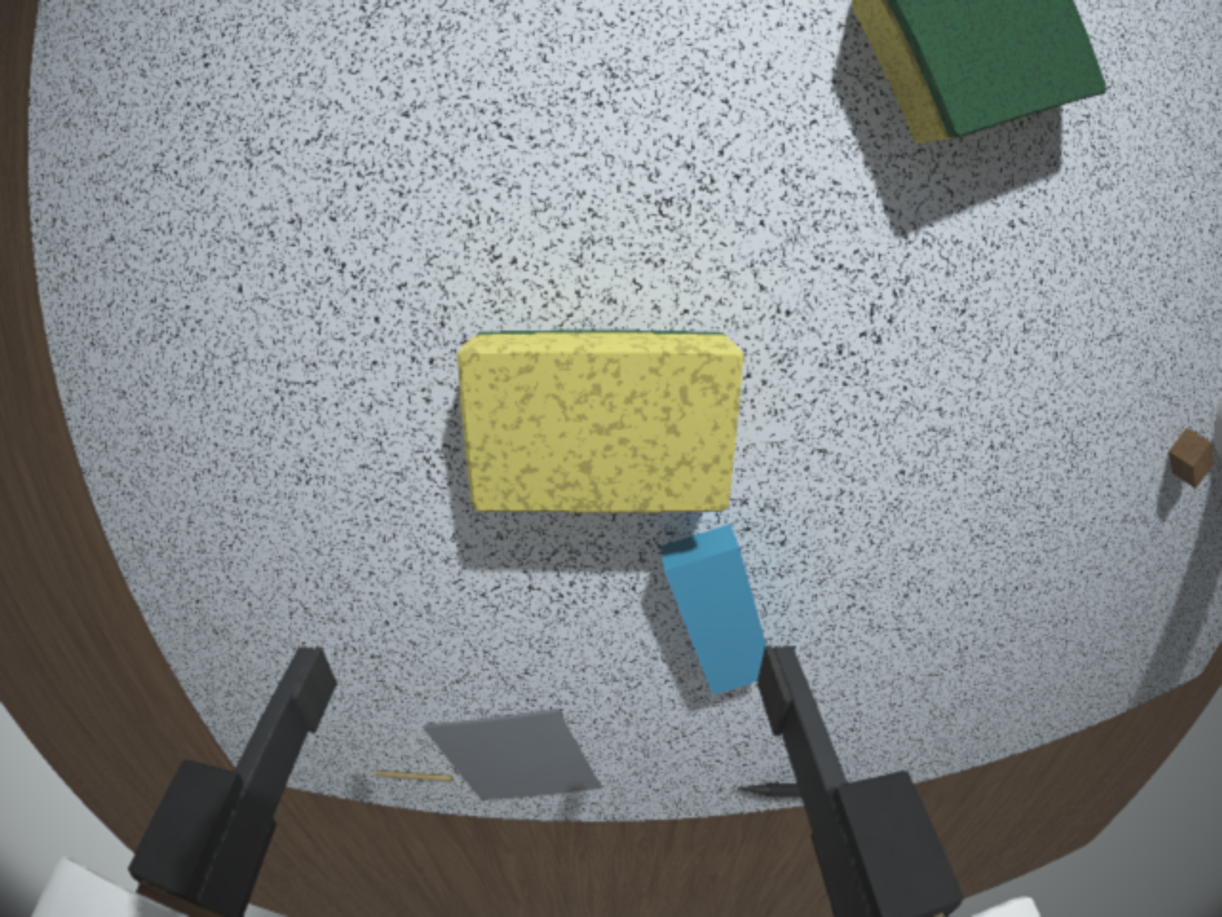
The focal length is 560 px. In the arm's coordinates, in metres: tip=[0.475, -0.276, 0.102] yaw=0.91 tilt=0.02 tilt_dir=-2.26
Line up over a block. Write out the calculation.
Block: pixel (716, 606)
Where the gripper would land: (560, 499)
Error right in the image ~ 0.066 m
Error up in the image ~ -0.062 m
Image right, in the arm's axes = (cos(yaw), sin(yaw)) = (cos(0.91), sin(0.91)) = (0.614, 0.790)
Image up, in the arm's axes = (-sin(yaw), cos(yaw)) = (-0.790, 0.614)
Move = error right * image right + error up * image up = 0.066 * (0.614, 0.790) + (-0.062) * (-0.790, 0.614) = (0.090, 0.014) m
Goal = tip + move = (0.475, -0.276) + (0.090, 0.014) = (0.565, -0.262) m
Length of the move = sqrt(0.090**2 + 0.014**2) = 0.091 m
Lined up before moving (within 0.02 m)? 0.091 >= 0.02, so no
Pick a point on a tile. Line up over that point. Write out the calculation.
Tile: pixel (516, 755)
Where the gripper would land: (560, 499)
Error right in the image ~ -0.042 m
Error up in the image ~ -0.201 m
Image right, in the arm's axes = (cos(yaw), sin(yaw)) = (cos(0.91), sin(0.91)) = (0.614, 0.790)
Image up, in the arm's axes = (-sin(yaw), cos(yaw)) = (-0.790, 0.614)
Move = error right * image right + error up * image up = -0.042 * (0.614, 0.790) + (-0.201) * (-0.790, 0.614) = (0.133, -0.157) m
Goal = tip + move = (0.475, -0.276) + (0.133, -0.157) = (0.608, -0.433) m
Length of the move = sqrt(0.133**2 + (-0.157)**2) = 0.206 m
Lined up before moving (within 0.02 m)? 0.206 >= 0.02, so no
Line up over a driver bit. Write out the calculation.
Driver bit: pixel (415, 776)
Where the gripper would land: (560, 499)
Error right in the image ~ -0.120 m
Error up in the image ~ -0.237 m
Image right, in the arm's axes = (cos(yaw), sin(yaw)) = (cos(0.91), sin(0.91)) = (0.614, 0.790)
Image up, in the arm's axes = (-sin(yaw), cos(yaw)) = (-0.790, 0.614)
Move = error right * image right + error up * image up = -0.120 * (0.614, 0.790) + (-0.237) * (-0.790, 0.614) = (0.114, -0.240) m
Goal = tip + move = (0.475, -0.276) + (0.114, -0.240) = (0.589, -0.516) m
Length of the move = sqrt(0.114**2 + (-0.240)**2) = 0.266 m
Lined up before moving (within 0.02 m)? 0.266 >= 0.02, so no
